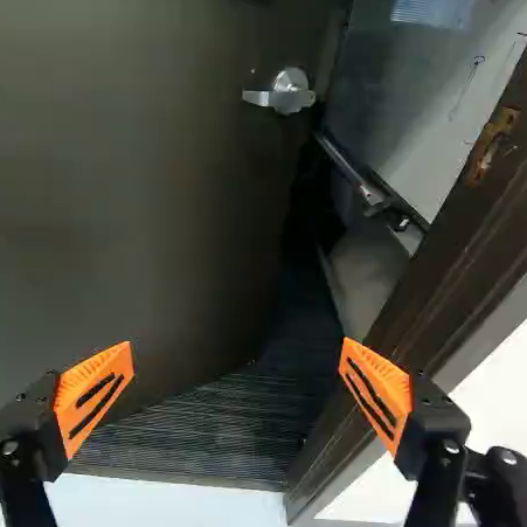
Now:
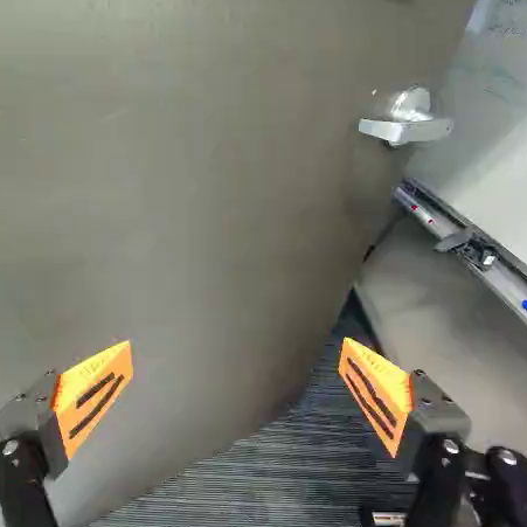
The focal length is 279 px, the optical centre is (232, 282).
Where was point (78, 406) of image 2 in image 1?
on the gripper
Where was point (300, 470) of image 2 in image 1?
[254, 410]
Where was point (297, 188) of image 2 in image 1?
[203, 145]
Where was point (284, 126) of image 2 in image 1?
[181, 96]
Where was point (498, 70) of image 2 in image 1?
[417, 59]
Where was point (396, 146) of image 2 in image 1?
[287, 115]
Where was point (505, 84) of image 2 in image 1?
[421, 71]
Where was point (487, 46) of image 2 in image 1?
[412, 39]
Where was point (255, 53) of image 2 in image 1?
[147, 46]
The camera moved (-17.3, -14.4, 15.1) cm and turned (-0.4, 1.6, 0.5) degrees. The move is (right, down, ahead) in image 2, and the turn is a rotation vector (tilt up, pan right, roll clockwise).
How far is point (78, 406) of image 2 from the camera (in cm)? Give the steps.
Same point in image 1: it moves with the camera, so can't triangulate
Depth ≈ 12.9 cm
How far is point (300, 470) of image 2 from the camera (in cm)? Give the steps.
Same point in image 1: (254, 410)
Lens distortion: small
Corrected for the turn = (254, 410) rotated by (0.4, -1.6, -0.5) degrees = (247, 407)
Disparity in y = 407 - 470 = -63 px
Pixels from centre = 407 - 282 = 125 px
Depth = (focal length · move down - pixels from centre · move ahead) / disparity = (279 · (-14.4) - 125 · 15.1) / (-63) = (-4017.6 - 1887.5) / (-63) = -5905.1 / (-63) = 93.7 cm
